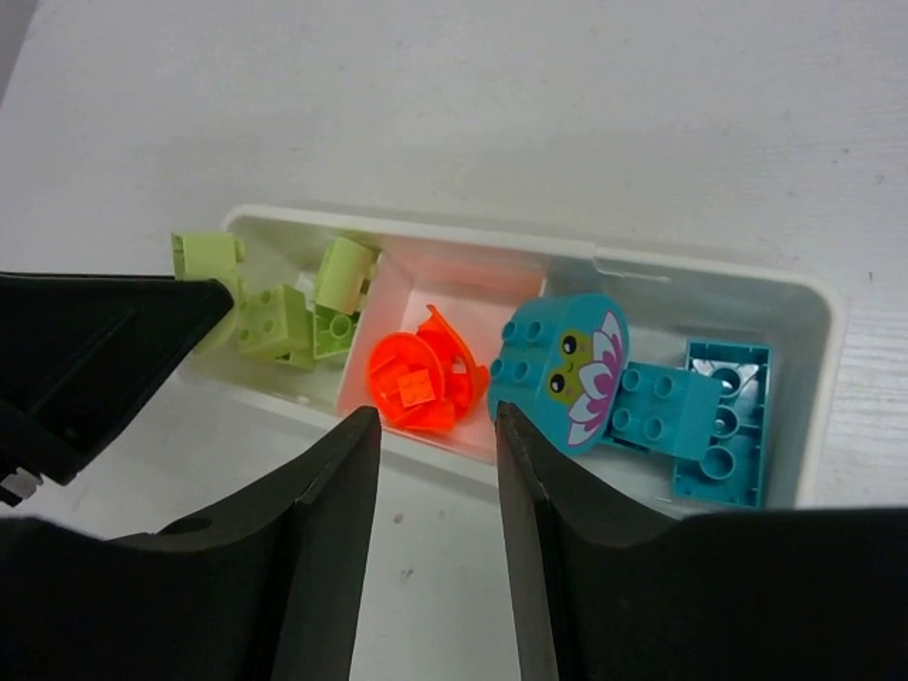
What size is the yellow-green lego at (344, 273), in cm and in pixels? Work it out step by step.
Real size ≈ 3.4 cm
Opposite edges: (333, 309), (355, 243)
Size in pixels = √((355 − 333)² + (309 − 243)²) = 70 px
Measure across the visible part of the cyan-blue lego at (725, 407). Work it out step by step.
Real size ≈ 6.2 cm
Opposite edges: (716, 501), (732, 343)
Size in pixels = √((732 − 716)² + (501 − 343)²) = 159 px
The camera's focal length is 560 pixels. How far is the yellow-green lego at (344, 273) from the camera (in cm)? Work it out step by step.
Distance from the camera = focal length × real size ÷ size in pixels = 560 × 3.4 ÷ 70 = 27.2 cm
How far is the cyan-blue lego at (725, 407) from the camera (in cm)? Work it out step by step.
Distance from the camera = focal length × real size ÷ size in pixels = 560 × 6.2 ÷ 159 = 21.8 cm
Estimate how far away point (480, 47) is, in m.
0.336
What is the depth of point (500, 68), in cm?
32.7
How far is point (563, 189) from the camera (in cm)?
29.3
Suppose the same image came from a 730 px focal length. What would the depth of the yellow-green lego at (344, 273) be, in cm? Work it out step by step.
Distance from the camera = focal length × real size ÷ size in pixels = 730 × 3.4 ÷ 70 = 35.5 cm
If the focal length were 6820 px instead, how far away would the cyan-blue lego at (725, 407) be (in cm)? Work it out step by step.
Distance from the camera = focal length × real size ÷ size in pixels = 6820 × 6.2 ÷ 159 = 265.9 cm
